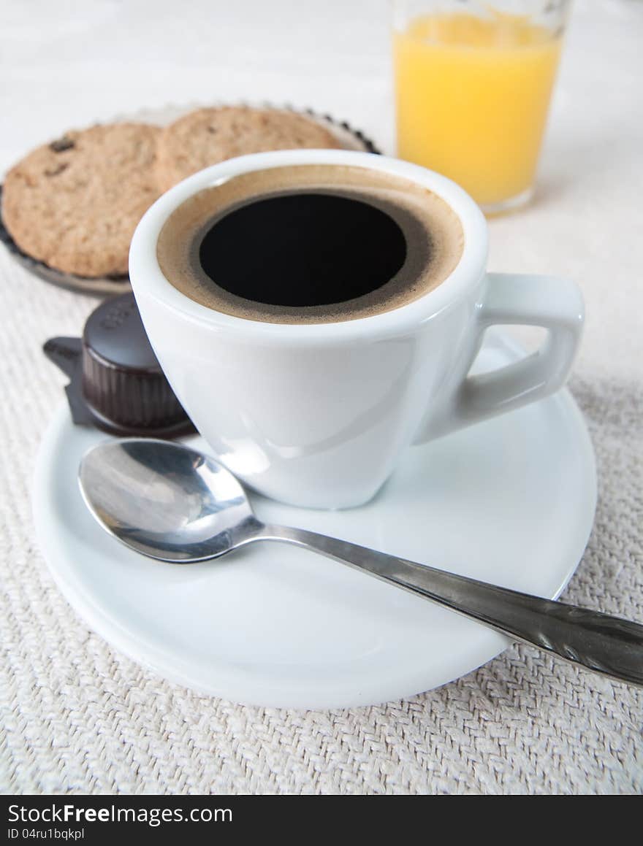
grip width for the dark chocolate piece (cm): 3.1
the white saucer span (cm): 10.3
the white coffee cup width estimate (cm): 7.1
